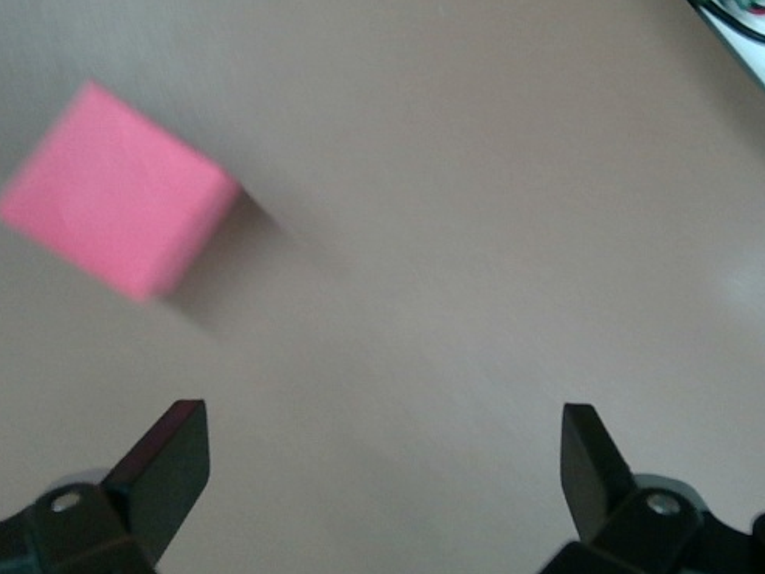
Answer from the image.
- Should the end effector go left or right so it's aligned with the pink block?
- Left.
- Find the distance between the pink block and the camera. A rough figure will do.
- 23 cm.
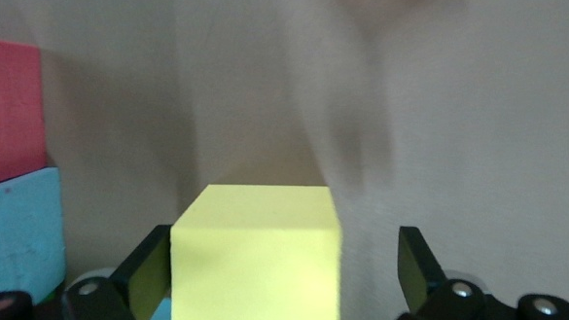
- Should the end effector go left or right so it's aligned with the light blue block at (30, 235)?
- Left.
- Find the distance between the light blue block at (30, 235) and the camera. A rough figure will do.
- 17 cm.
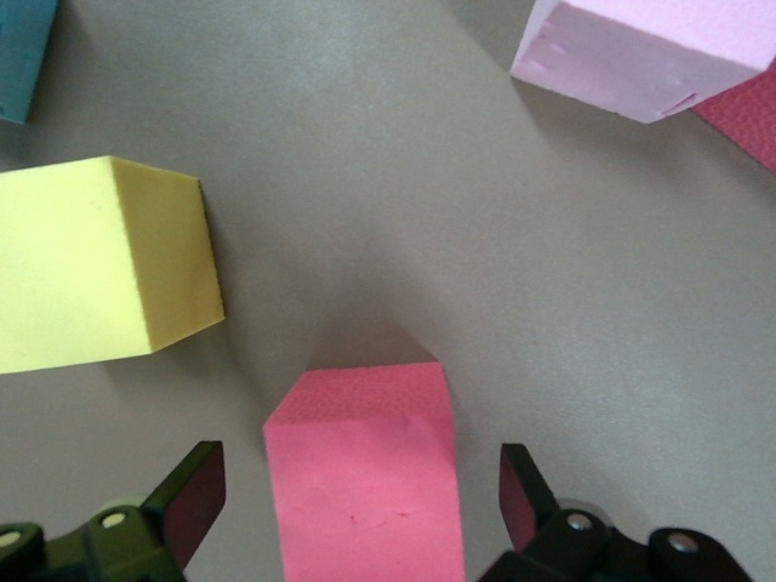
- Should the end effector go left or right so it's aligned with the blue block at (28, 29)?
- Left.
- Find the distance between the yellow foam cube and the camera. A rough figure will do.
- 14 cm.
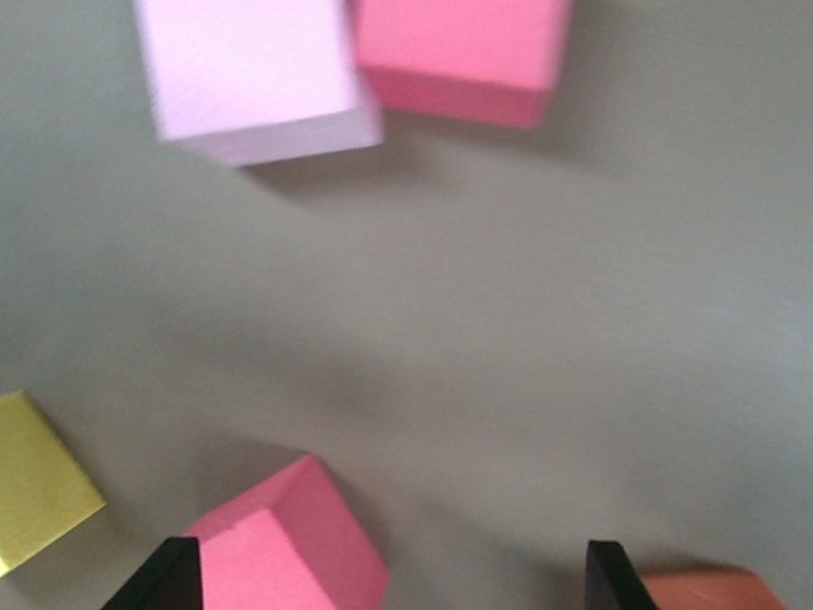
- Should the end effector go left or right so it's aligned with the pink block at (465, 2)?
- Right.
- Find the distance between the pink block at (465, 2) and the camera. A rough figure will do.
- 19 cm.
